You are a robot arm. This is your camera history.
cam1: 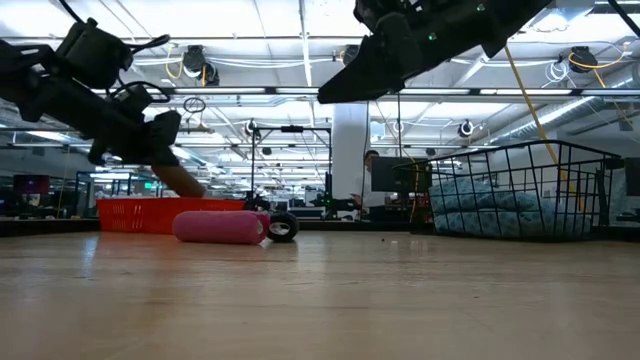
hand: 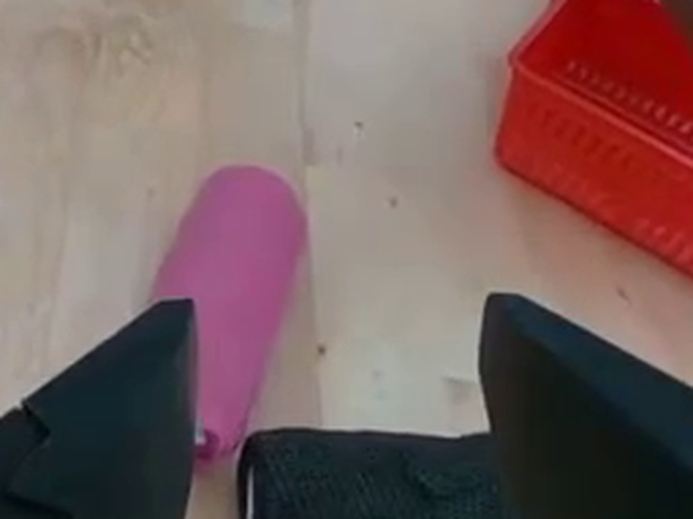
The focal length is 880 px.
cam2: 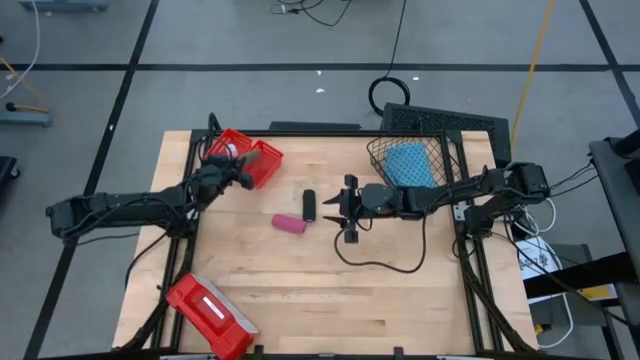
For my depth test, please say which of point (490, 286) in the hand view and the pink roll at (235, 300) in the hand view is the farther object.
point (490, 286) in the hand view

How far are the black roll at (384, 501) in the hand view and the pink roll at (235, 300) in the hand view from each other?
approx. 7.6 cm

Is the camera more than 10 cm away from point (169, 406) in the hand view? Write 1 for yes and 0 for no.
0

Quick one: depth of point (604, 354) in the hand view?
approx. 9.0 cm

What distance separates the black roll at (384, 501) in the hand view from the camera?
approx. 25.1 cm

